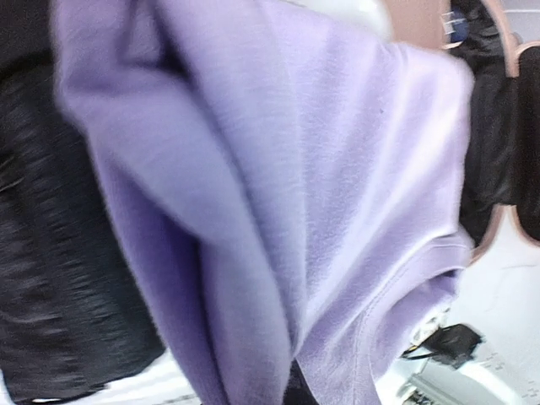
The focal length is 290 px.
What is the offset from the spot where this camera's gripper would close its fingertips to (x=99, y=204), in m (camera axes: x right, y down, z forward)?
(-0.073, -0.050, 0.023)

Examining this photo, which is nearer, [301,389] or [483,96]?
[301,389]

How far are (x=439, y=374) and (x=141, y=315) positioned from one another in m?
0.908

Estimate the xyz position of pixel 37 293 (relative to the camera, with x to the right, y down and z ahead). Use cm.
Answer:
(-10.7, 4.5, 10.3)

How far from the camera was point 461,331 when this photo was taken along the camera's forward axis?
1.430ft

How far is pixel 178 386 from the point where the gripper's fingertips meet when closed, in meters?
0.234

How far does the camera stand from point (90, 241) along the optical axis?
0.384 ft

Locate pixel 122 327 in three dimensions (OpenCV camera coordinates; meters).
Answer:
(-0.075, 0.069, 0.131)

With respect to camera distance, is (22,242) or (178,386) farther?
(178,386)

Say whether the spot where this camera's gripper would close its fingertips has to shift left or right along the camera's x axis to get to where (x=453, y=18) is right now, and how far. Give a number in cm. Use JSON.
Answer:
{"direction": "right", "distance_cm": 28.7}

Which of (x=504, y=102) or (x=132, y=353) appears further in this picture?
(x=504, y=102)

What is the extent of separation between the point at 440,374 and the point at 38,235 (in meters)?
0.972

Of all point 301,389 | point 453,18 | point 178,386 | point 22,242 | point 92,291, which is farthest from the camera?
point 453,18

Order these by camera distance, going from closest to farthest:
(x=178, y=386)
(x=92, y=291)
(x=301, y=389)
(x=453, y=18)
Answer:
(x=301, y=389) < (x=92, y=291) < (x=178, y=386) < (x=453, y=18)

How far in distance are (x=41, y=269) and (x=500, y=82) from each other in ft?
2.228

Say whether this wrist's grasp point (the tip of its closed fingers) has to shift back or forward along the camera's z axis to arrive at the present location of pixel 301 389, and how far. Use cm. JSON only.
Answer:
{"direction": "back", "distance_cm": 3.2}

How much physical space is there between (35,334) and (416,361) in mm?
872

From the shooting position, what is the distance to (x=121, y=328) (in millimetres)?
131

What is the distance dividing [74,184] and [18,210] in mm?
30

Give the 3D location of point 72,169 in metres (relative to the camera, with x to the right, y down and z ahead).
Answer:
(-0.083, -0.013, 0.106)

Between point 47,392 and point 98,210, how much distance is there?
116mm

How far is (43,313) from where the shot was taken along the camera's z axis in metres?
0.105

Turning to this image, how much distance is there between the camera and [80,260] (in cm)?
11.5

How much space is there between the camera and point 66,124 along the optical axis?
100 millimetres

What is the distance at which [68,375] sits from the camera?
114mm

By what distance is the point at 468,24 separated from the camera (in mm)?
347

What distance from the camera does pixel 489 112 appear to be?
0.416 m
